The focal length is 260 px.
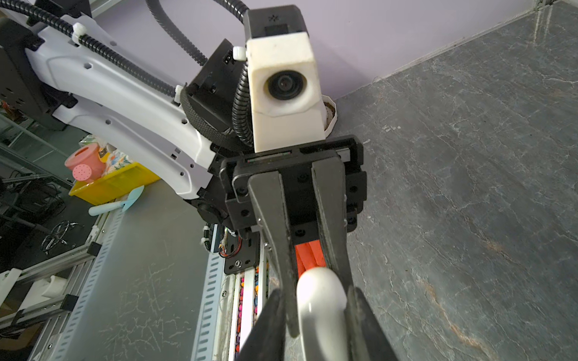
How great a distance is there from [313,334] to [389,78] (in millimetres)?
606

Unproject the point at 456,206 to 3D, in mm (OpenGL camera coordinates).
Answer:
(253, -36, -368)

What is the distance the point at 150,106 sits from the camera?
0.290 meters

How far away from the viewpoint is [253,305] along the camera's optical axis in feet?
1.498

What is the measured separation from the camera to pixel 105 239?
2.544 ft

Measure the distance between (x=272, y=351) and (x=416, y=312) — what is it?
332 mm

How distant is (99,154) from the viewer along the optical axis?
31.95 inches

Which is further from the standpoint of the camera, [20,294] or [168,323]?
[20,294]

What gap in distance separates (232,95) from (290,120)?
3.31 inches

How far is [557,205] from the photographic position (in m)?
0.306

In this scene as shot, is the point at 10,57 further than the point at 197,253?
No

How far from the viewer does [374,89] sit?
0.587 m

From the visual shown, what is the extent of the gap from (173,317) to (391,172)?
0.472 meters

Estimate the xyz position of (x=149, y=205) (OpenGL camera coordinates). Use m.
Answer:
(-0.380, -0.060, -0.764)

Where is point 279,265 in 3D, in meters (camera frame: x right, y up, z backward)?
(-0.004, -0.039, -0.134)

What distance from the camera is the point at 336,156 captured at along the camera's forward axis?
0.168 metres

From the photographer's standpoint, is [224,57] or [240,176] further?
[224,57]

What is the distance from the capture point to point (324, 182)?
15.5 cm

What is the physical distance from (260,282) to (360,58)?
0.521 m

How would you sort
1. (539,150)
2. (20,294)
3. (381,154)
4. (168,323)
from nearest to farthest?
(539,150) → (381,154) → (168,323) → (20,294)

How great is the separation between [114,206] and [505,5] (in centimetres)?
115.0

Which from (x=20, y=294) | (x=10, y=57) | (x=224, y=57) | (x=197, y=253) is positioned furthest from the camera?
(x=20, y=294)

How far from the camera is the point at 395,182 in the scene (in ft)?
1.435
